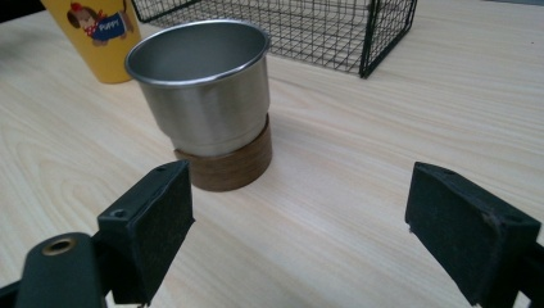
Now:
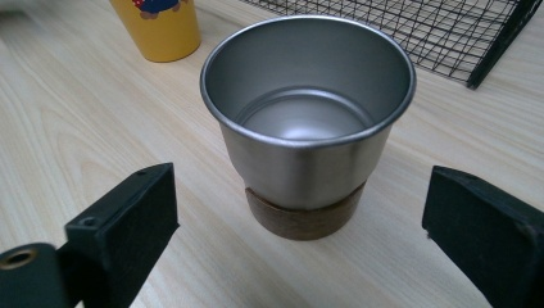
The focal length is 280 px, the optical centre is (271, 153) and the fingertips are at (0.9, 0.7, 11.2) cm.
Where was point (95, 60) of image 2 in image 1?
[54, 87]
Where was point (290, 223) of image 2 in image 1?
[208, 171]
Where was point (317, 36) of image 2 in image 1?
[217, 36]
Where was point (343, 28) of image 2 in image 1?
[230, 27]
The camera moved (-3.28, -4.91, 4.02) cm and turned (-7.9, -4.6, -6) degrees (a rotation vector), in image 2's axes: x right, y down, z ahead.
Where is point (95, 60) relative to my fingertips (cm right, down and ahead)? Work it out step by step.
Match in image 1: (54, 87)
Lens distortion: small
With the camera's turn undone = (54, 87) rotated by (7.9, 4.6, 6) degrees = (89, 28)
Shift in y = 28 - 60 = -32 px
Pixels from centre = 28 - 153 = -125 px
Depth = (focal length * move down - pixels from centre * move ahead) / shift = (280 * (-4.91) - (-125) * 4.02) / (-32) = (-1374.8 - (-502.5)) / (-32) = -872.3 / (-32) = 27.3 cm
Right of the camera ~ -17.3 cm
Down from the camera ~ -9.2 cm
From the fingertips = (right, down, depth) - fingertips = (-17.3, -9.2, 27.3) - (0.9, 0.7, 11.2) = (-18.2, -9.9, 16.1) cm
Is that point where the fingertips would close? no
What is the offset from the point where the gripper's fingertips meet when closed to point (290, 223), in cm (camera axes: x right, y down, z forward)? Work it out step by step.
Match in image 1: (208, 171)
Lens distortion: small
With the camera's turn undone = (208, 171) rotated by (7.9, 4.6, 6) degrees = (232, 127)
Shift in y = 127 - 223 = -96 px
Pixels from centre = 127 - 153 = -26 px
Depth = (focal length * move down - pixels from centre * move ahead) / shift = (280 * (-4.91) - (-26) * 4.02) / (-96) = (-1374.8 - (-104.52)) / (-96) = -1270.28 / (-96) = 13.2 cm
Right of the camera = (x - centre x) * depth / focal length = (290 - 271) * 13.2 / 280 = 0.9 cm
Down from the camera = (y - centre y) * depth / focal length = (223 - 153) * 13.2 / 280 = 3.3 cm
From the fingertips = (right, down, depth) - fingertips = (0.9, 3.3, 13.2) - (0.9, 0.7, 11.2) = (0.0, 2.6, 2.0) cm
Is that point where the fingertips would close? no
